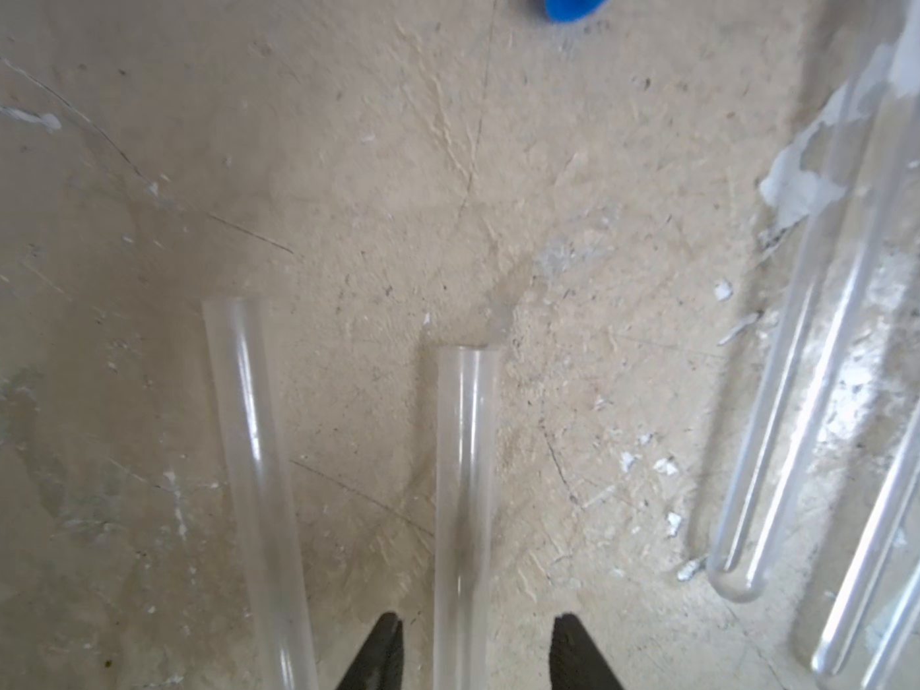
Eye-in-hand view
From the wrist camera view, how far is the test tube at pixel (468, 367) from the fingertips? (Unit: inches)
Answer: ~2.4 inches
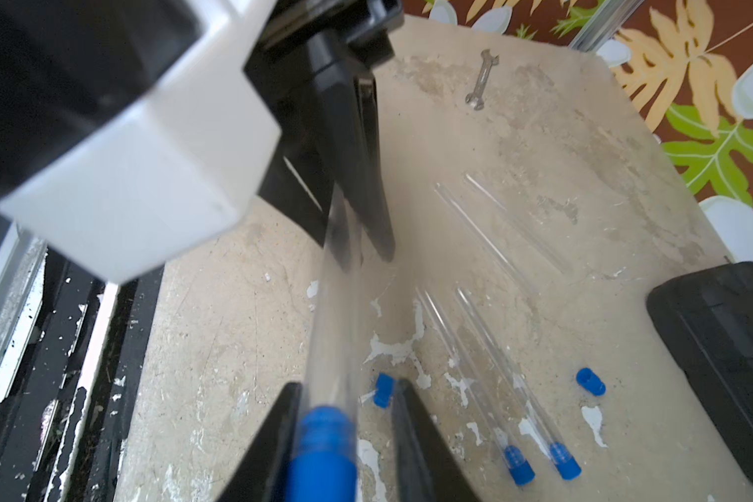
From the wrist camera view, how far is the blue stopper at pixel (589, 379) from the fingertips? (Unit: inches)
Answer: ~12.6 inches
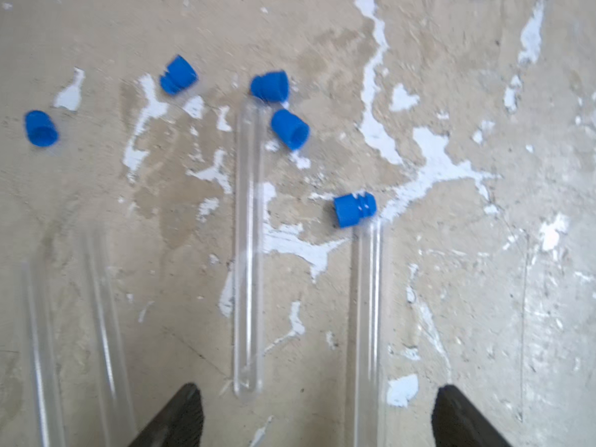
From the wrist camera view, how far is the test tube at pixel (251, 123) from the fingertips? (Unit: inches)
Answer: ~6.1 inches
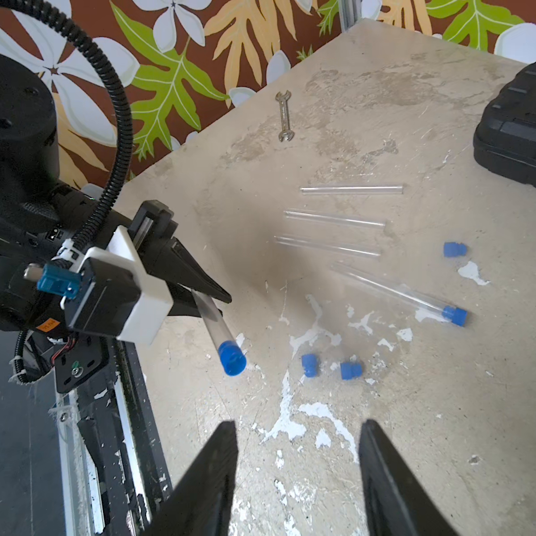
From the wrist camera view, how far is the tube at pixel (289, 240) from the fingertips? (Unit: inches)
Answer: ~13.4 inches
